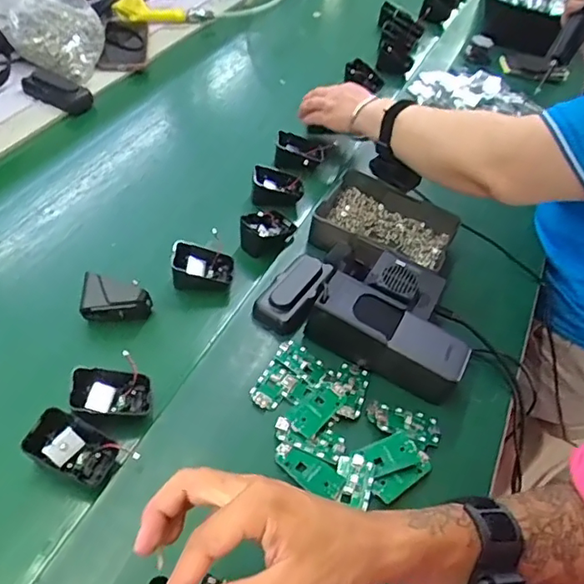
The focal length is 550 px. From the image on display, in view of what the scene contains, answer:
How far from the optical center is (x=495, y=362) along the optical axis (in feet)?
1.94

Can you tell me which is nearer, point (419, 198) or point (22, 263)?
point (22, 263)

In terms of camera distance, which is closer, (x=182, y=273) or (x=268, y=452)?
(x=268, y=452)

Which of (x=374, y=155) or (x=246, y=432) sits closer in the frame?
(x=246, y=432)

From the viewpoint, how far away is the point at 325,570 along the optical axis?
29.2 cm

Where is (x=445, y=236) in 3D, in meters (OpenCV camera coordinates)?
(0.195, -0.070, 0.693)

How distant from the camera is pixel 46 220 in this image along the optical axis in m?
0.66

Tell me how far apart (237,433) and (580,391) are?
0.53 meters

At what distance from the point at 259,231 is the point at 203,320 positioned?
127mm

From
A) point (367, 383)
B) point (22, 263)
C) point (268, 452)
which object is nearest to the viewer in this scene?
point (268, 452)

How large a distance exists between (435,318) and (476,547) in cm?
29.1

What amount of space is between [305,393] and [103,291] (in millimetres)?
226

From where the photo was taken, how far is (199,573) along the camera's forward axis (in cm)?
28.5

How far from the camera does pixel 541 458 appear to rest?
893 mm

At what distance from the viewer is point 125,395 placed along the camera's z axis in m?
0.50

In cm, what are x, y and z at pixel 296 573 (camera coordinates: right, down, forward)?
(0.2, 14.9, 28.9)

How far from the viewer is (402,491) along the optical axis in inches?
18.78

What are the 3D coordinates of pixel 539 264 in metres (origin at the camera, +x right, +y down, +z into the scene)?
(0.328, -0.037, 0.724)

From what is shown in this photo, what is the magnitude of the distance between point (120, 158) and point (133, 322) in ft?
0.94

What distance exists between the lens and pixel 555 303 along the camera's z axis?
2.380ft

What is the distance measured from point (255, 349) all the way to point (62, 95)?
20.08 inches

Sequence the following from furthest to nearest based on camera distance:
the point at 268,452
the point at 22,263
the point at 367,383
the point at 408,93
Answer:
the point at 408,93 → the point at 22,263 → the point at 367,383 → the point at 268,452

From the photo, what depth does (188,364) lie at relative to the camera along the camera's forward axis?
0.61 m
